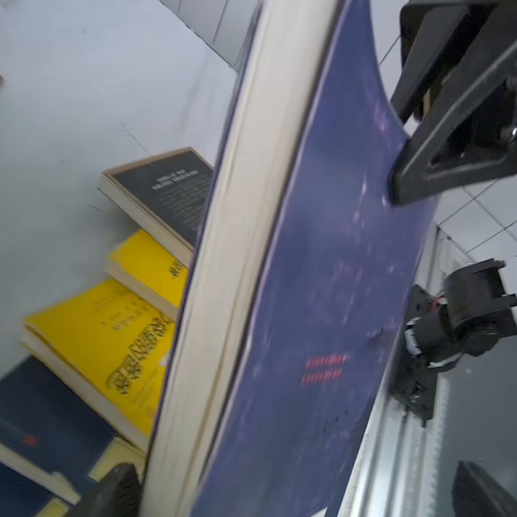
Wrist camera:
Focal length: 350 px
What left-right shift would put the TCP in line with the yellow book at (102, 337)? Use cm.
14.2cm to the left
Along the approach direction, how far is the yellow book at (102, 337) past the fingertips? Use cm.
15.8cm
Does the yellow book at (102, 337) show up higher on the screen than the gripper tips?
yes
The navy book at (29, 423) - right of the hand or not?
no
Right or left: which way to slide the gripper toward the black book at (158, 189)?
left
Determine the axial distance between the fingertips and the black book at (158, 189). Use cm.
29.9cm
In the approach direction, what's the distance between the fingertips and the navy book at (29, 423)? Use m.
0.096m
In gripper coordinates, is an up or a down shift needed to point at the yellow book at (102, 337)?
down
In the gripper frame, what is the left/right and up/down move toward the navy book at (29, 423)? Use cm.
16.2cm to the left; 8.6cm down
